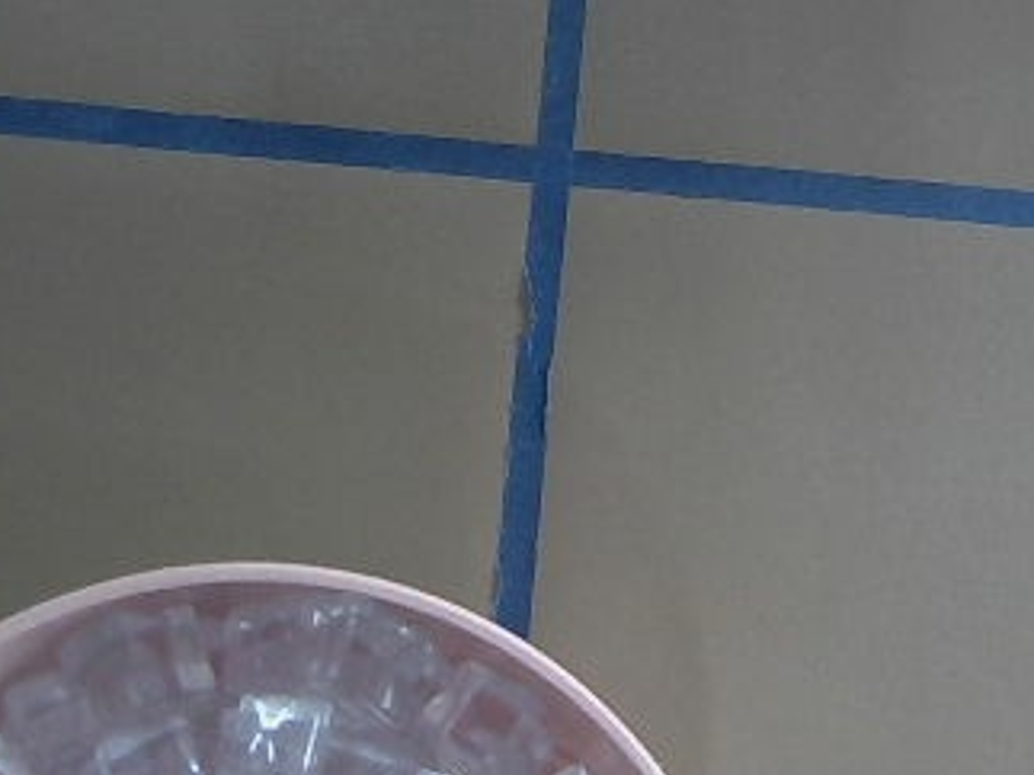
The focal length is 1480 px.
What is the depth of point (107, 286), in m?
0.386
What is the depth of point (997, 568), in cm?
39.7
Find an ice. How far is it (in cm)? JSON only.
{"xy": [484, 725], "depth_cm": 33.1}
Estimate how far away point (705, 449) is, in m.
0.393
